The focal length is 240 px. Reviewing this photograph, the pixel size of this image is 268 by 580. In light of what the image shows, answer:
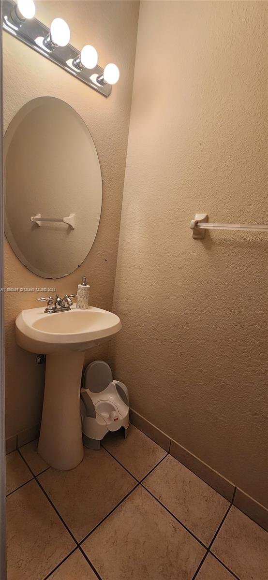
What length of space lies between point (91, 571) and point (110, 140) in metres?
1.81

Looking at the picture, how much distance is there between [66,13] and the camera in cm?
99

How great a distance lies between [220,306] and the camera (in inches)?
40.3

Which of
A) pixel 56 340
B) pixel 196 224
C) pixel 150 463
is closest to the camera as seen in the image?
pixel 56 340

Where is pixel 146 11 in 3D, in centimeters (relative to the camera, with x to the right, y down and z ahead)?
(6, -144, 121)

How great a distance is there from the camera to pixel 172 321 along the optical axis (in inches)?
47.4

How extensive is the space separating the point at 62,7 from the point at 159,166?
2.39 feet

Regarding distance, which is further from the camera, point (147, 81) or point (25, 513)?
point (147, 81)

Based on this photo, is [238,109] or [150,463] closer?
[238,109]

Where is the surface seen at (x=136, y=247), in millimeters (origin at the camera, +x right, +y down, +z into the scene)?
(12, -240, 1333)

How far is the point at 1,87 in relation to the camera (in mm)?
464

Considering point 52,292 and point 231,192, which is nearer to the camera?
point 231,192

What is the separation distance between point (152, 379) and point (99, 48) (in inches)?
66.6

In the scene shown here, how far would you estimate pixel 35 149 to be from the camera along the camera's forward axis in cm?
101

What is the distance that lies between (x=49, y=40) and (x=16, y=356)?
4.34 feet

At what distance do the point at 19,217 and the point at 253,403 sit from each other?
125 centimetres

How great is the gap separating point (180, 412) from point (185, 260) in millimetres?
772

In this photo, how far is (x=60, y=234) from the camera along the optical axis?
116 centimetres

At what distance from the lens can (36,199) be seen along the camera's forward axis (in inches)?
41.2

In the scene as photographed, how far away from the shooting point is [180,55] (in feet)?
3.51

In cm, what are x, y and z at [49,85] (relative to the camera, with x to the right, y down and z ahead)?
(-36, -87, 100)

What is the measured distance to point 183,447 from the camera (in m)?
1.21

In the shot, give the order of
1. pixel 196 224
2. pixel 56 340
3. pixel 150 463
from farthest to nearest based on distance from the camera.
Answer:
pixel 150 463, pixel 196 224, pixel 56 340
